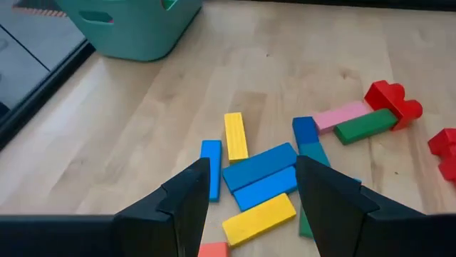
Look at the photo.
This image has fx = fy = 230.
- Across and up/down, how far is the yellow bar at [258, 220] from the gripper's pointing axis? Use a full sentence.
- To line the gripper up with the yellow bar at [258, 220] in its own frame, it should move 0.019 m to the right and 0.108 m down.
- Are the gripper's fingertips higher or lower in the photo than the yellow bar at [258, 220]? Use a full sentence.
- In the photo, the gripper's fingertips appear higher than the yellow bar at [258, 220].
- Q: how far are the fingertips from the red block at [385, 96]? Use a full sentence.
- The straight-line distance between the gripper tips and the red block at [385, 96] is 0.273 m.
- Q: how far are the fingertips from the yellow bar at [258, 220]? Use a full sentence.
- The straight-line distance between the gripper tips and the yellow bar at [258, 220] is 0.143 m.
